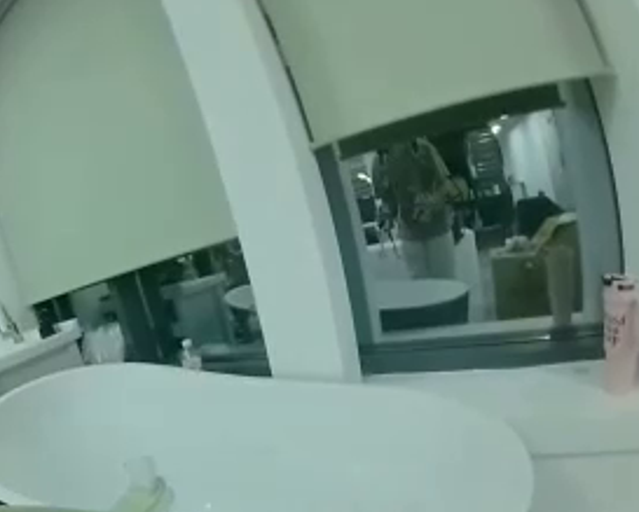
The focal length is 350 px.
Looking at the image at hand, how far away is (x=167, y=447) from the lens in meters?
0.905

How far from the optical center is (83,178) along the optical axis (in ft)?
4.051

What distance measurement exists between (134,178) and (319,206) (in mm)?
687

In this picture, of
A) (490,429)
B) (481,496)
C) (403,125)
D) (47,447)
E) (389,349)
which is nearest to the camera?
(481,496)

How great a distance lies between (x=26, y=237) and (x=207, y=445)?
4.725ft

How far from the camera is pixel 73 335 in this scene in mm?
1120

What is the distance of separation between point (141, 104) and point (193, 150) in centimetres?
27.8

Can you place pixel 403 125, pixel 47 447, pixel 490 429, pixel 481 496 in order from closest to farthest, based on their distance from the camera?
pixel 481 496
pixel 490 429
pixel 47 447
pixel 403 125

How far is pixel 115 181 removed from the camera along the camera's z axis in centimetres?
118.8

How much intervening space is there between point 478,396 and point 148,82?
135.7cm

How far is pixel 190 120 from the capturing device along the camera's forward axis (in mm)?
1074

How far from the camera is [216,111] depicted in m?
0.904

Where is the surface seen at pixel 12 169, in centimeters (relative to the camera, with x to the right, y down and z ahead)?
(-146.7, -54.9, 137.1)

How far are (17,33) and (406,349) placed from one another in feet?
7.140

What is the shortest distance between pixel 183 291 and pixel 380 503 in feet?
3.853

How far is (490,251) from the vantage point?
3.836 ft

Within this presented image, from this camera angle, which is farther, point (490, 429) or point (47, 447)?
point (47, 447)

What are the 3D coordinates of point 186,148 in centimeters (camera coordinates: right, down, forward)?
(-39.7, -35.8, 109.2)

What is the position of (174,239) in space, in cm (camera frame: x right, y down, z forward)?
(-47.7, -7.1, 115.1)

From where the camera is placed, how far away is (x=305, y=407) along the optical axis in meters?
0.864

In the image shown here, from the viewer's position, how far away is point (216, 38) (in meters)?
0.879

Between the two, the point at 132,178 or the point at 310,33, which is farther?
the point at 132,178

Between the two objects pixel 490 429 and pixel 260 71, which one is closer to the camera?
pixel 490 429
